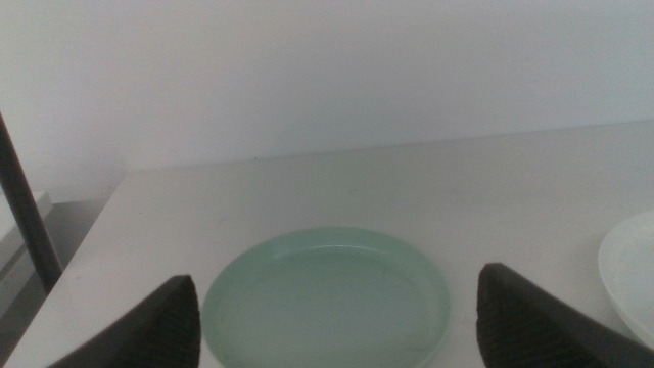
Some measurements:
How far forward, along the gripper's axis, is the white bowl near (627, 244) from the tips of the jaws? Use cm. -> 26.1 centimetres
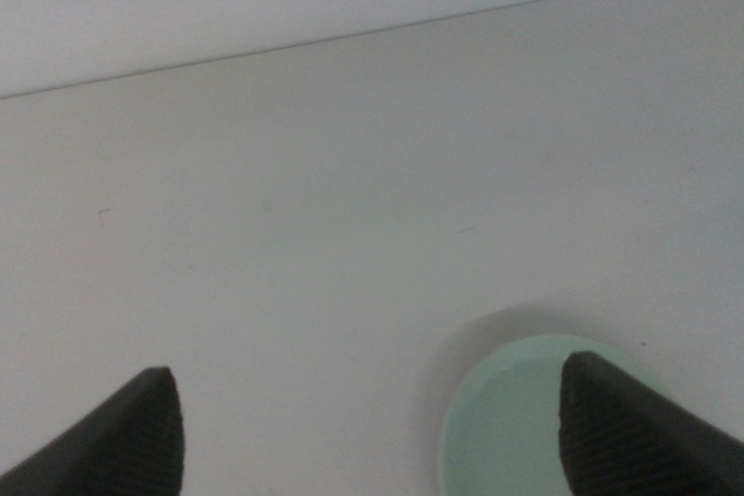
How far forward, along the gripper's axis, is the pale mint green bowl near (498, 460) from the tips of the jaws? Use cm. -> 23.7 centimetres
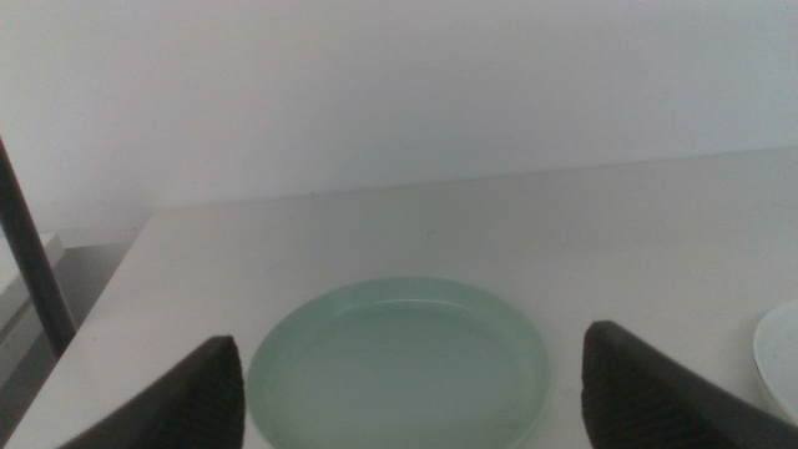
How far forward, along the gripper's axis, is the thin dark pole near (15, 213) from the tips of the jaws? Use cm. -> 27.1 centimetres
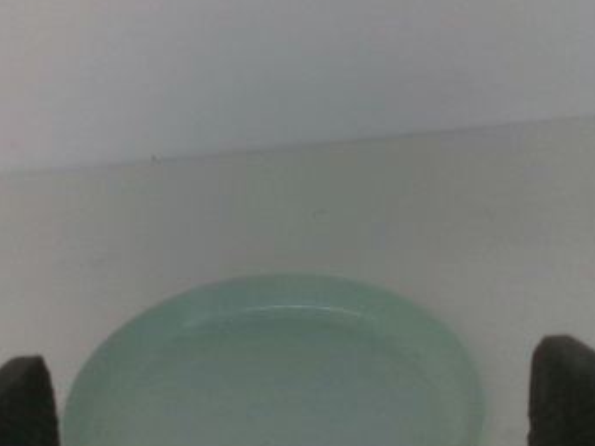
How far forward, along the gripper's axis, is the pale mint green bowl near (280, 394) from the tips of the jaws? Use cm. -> 21.6 centimetres
